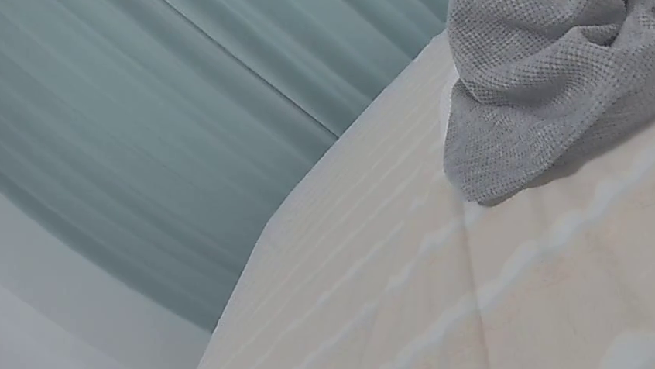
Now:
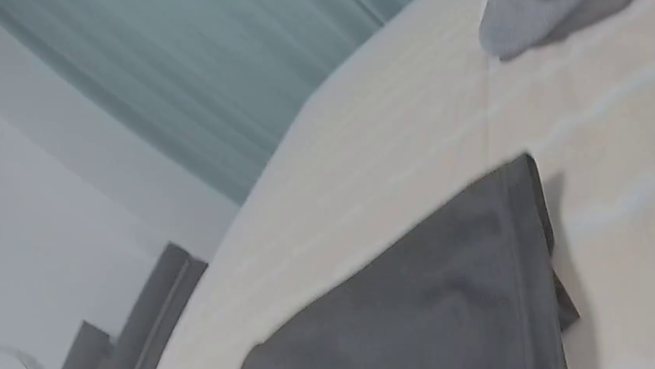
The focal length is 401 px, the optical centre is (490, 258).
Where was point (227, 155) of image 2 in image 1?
[193, 281]
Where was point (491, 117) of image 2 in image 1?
[485, 312]
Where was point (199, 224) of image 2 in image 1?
[170, 358]
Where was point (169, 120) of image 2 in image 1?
[130, 250]
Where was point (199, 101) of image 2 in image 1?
[158, 229]
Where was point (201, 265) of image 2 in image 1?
out of view
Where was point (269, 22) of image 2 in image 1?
[221, 144]
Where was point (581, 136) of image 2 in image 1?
out of view
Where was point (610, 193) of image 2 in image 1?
out of view
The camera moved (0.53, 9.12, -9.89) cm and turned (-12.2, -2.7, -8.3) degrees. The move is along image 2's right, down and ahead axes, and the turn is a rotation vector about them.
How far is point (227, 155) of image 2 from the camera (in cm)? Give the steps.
Same point in image 1: (193, 281)
Lens distortion: too large to triangulate
Depth by eye ≈ 203.7 cm
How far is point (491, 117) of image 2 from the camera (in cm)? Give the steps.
Same point in image 1: (485, 312)
Lens distortion: small
Corrected for the turn = (485, 312) rotated by (12.2, 2.7, 8.3) degrees = (502, 227)
Parallax in y = 227 − 117 = 110 px
Pixels from centre = 227 − 258 = -31 px
Depth = (focal length × move down − pixels from centre × move ahead) ÷ parallax = (401 × 9.12 − (-31) × (-9.89)) ÷ 110 = (3657.12 − 306.59) ÷ 110 = 3350.53 ÷ 110 = 30.5 cm
